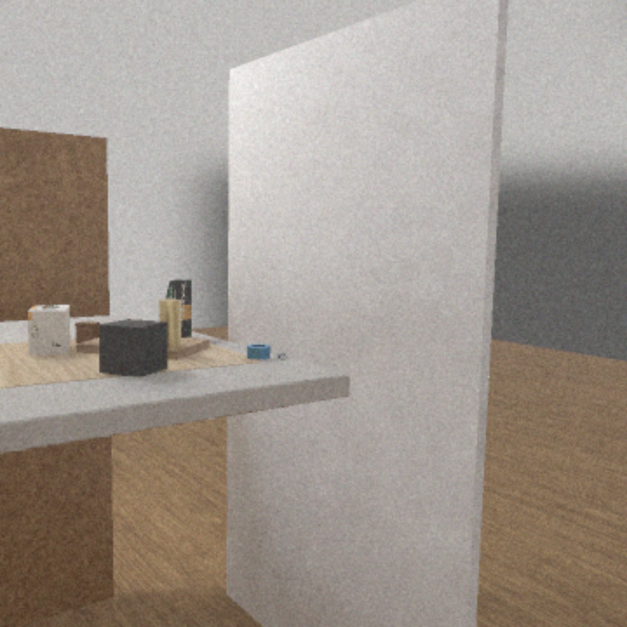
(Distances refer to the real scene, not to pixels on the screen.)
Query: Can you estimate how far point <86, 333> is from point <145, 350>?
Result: 0.266 m
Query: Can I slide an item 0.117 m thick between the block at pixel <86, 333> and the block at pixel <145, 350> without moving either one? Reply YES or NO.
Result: YES
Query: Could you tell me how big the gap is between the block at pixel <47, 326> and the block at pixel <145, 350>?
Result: 0.121 m
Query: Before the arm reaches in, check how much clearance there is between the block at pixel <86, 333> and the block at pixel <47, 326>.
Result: 0.024 m
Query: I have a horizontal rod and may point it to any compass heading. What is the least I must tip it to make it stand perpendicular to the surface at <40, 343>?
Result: 0°
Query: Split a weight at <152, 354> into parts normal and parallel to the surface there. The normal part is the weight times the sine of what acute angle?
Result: 0°
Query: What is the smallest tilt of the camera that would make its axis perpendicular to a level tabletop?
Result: 83°
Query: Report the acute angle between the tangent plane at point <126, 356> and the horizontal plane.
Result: 90°
